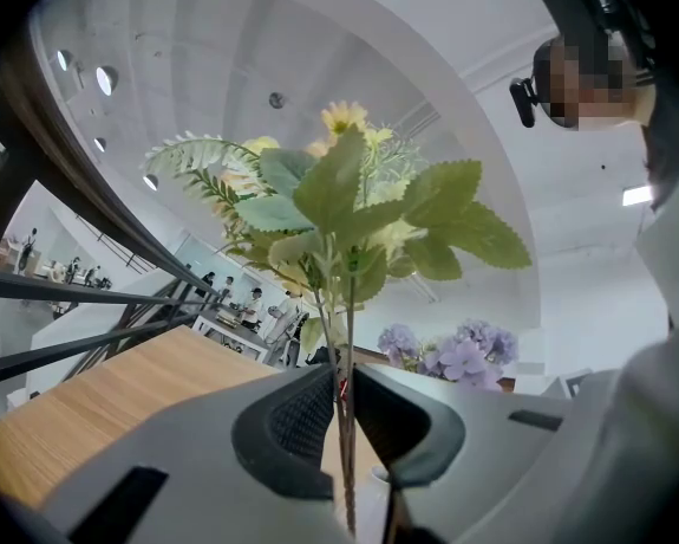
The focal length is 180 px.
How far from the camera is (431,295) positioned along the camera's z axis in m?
3.581

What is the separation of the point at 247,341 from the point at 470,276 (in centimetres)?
408.5

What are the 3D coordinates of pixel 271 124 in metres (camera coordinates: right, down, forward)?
(-1.128, -2.465, 2.389)

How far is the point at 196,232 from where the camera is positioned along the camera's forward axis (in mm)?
5447

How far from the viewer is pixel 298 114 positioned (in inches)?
83.72

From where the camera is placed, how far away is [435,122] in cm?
157.4

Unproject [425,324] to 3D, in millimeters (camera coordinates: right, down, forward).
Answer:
(1861, 1126, 3539)

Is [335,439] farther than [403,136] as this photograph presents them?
No

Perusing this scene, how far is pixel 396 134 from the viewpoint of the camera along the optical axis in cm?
185.5

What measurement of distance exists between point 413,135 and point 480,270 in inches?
114.05

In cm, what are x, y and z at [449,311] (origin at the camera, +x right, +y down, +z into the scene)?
(226.5, 80.4, 329.6)

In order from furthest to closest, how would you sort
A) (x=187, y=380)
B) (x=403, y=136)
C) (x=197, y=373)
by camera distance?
(x=403, y=136) → (x=197, y=373) → (x=187, y=380)

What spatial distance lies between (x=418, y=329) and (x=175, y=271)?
4066mm

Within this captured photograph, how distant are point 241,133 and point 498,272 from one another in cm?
560.3

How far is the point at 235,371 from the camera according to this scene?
0.580 meters

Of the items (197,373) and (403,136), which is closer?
(197,373)

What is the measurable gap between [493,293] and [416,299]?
1727 millimetres

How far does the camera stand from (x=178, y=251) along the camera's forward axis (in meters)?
5.029

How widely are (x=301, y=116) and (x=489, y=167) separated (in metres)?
2.670

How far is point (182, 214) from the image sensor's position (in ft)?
15.383

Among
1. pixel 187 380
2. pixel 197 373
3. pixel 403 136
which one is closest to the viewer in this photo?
pixel 187 380

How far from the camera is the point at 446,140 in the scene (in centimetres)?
169.3

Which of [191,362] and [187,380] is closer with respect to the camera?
[187,380]
